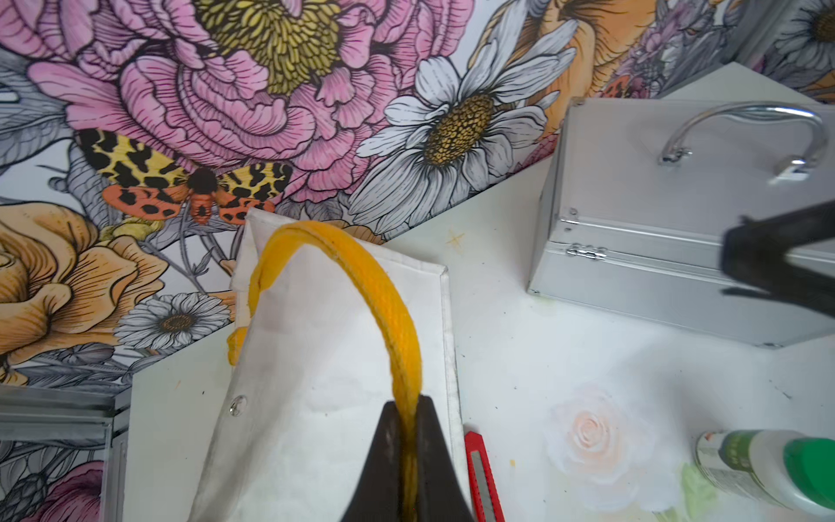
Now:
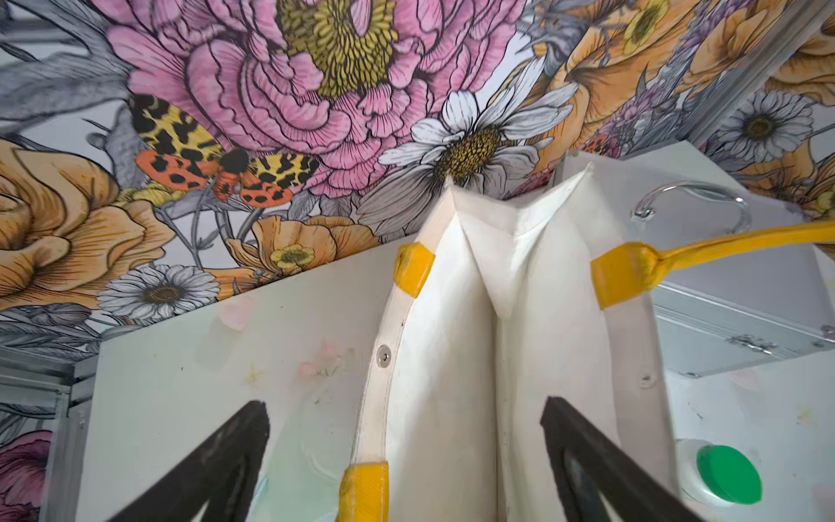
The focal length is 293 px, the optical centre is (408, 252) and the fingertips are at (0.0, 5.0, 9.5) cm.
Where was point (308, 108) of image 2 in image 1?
[262, 110]
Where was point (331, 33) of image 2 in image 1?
[262, 21]
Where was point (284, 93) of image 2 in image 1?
[231, 99]
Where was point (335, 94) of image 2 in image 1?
[287, 90]
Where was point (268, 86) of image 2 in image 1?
[212, 95]
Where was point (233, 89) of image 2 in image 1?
[176, 106]
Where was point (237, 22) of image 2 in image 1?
[156, 32]
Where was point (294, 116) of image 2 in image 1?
[250, 122]
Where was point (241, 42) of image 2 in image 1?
[167, 52]
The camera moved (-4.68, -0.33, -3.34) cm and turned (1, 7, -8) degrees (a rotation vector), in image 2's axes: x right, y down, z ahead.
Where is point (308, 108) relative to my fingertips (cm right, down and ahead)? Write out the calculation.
Match in image 1: (262, 110)
Lens distortion: small
With the camera's turn undone = (262, 110) rotated by (-1, -7, 8) degrees = (239, 84)
Disparity in x = 239 − 308 = -69 px
Pixels from centre = 239 − 408 = -169 px
Depth = (focal length × move right − pixels from centre × move ahead) ÷ disparity = (293 × (-4.68) − (-169) × (-3.34)) ÷ (-69) = (-1371.24 − 564.46) ÷ (-69) = -1935.7 ÷ (-69) = 28.1 cm
Right of the camera ≈ -9.6 cm
Down from the camera ≈ -12.9 cm
Offset = (right, down, depth) − fingertips = (-9.6, -12.9, 28.1) − (0.0, 5.0, 9.5) = (-9.6, -17.9, 18.6) cm
Between the fingers? no
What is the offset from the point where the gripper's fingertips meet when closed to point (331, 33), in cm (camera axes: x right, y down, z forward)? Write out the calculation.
Match in image 1: (262, 21)
Lens distortion: small
With the camera's turn undone = (262, 21) rotated by (-1, -7, 8) degrees = (253, -7)
Disparity in x = 253 − 331 = -78 px
Pixels from centre = 253 − 408 = -155 px
Depth = (focal length × move right − pixels from centre × move ahead) ÷ disparity = (293 × (-4.68) − (-155) × (-3.34)) ÷ (-78) = (-1371.24 − 517.7) ÷ (-78) = -1888.94 ÷ (-78) = 24.2 cm
Right of the camera ≈ -6.4 cm
Down from the camera ≈ -16.9 cm
Offset = (right, down, depth) − fingertips = (-6.4, -16.9, 24.2) − (0.0, 5.0, 9.5) = (-6.4, -21.9, 14.7) cm
Between the fingers? no
